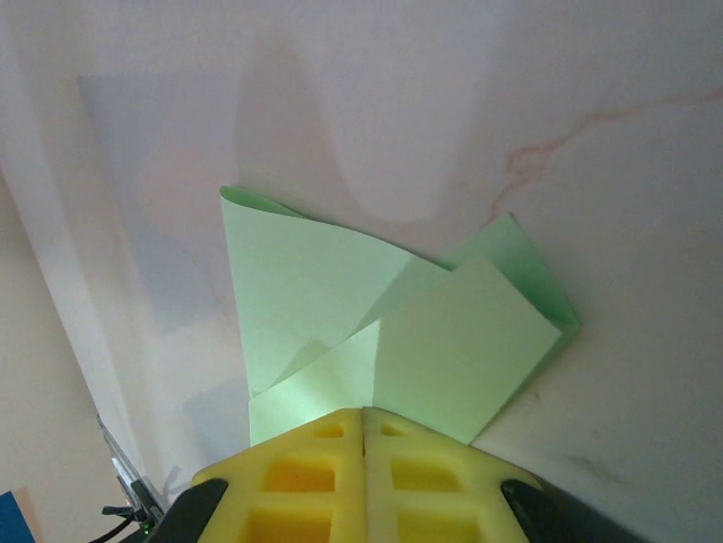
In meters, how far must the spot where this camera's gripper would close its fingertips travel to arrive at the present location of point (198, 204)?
0.08

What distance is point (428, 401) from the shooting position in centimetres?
7.6

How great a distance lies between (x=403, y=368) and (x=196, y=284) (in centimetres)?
9.4

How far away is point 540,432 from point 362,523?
0.03 m

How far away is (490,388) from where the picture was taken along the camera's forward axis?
66mm

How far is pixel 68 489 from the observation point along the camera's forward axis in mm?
657

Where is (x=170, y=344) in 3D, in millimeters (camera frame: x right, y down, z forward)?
(-86, 33, 201)

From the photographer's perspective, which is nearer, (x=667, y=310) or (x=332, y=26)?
(x=667, y=310)

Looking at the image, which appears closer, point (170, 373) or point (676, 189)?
point (676, 189)

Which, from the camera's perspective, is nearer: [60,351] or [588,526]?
[588,526]

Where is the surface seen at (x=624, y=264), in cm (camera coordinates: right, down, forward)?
(2.8, -0.1, 4.7)

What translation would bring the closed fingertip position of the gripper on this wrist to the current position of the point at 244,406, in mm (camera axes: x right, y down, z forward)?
(-41, 12, 57)

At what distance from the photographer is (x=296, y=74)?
76 millimetres

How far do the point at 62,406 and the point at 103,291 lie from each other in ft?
1.59

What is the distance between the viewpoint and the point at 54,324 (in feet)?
2.07

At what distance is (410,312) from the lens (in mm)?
73

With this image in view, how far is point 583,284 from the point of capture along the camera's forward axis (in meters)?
0.05

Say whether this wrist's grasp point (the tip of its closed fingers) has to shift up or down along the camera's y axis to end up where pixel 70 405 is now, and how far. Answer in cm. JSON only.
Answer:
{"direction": "down", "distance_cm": 16.5}

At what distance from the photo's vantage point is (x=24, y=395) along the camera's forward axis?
61.2 centimetres

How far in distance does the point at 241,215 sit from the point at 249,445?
0.321 ft

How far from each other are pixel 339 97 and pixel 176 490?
0.35m

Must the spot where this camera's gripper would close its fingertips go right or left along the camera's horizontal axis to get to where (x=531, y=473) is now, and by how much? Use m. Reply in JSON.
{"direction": "right", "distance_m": 0.024}

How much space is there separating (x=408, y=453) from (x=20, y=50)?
11.54 inches

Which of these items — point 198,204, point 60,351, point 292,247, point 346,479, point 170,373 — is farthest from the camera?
point 60,351

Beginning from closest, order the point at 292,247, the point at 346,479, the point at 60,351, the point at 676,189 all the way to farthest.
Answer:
1. the point at 676,189
2. the point at 346,479
3. the point at 292,247
4. the point at 60,351

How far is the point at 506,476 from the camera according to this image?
0.211 ft

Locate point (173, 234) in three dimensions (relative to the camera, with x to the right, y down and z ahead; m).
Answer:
(-0.063, -0.012, 0.149)
